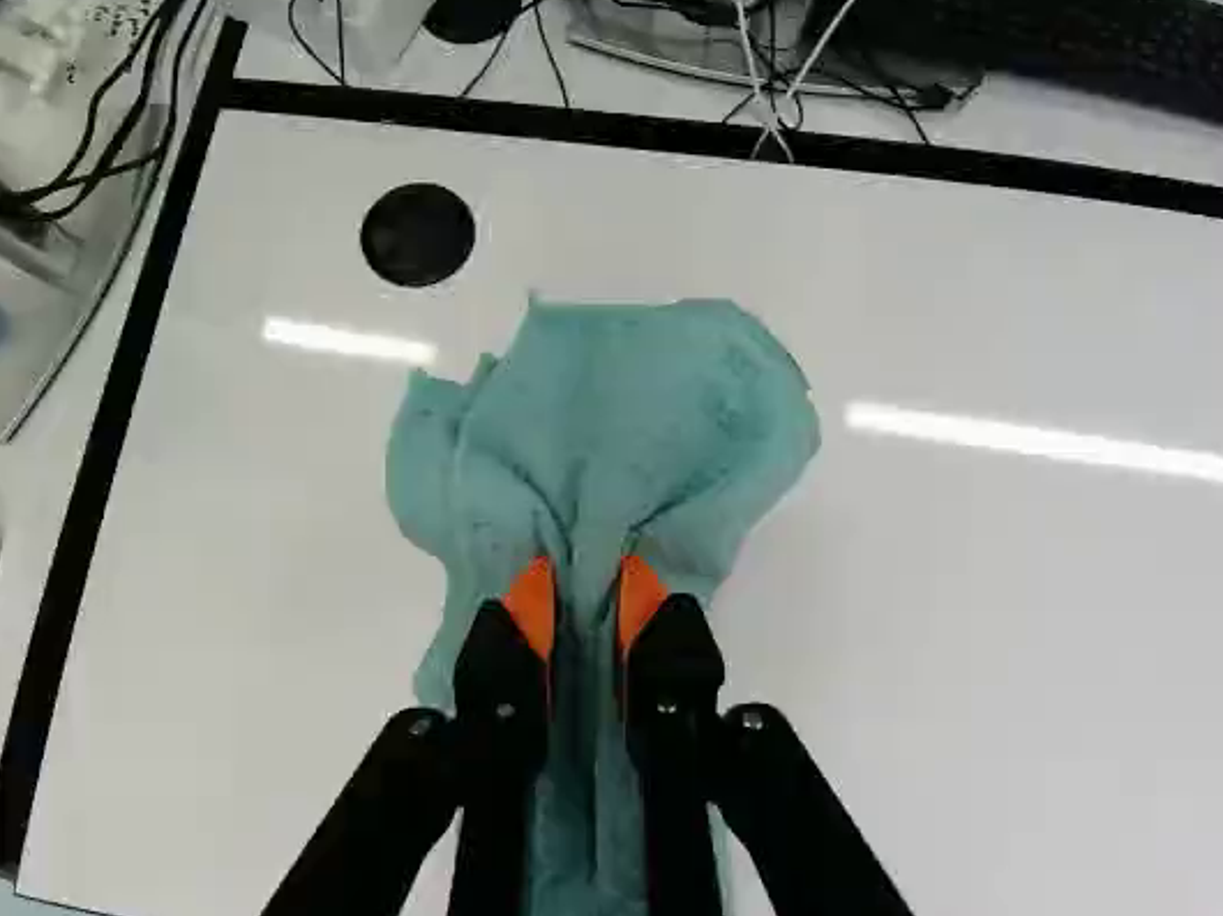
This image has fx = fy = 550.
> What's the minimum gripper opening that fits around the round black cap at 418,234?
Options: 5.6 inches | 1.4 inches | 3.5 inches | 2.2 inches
3.5 inches
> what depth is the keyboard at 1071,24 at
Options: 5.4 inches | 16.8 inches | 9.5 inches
16.8 inches
